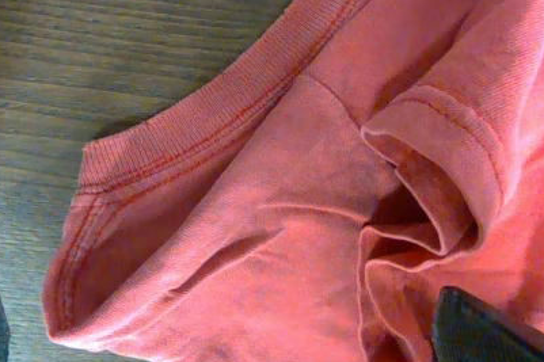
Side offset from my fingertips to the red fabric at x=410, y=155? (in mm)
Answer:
Right: 57 millimetres
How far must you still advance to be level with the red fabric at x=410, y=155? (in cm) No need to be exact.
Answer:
Roughly 5 centimetres
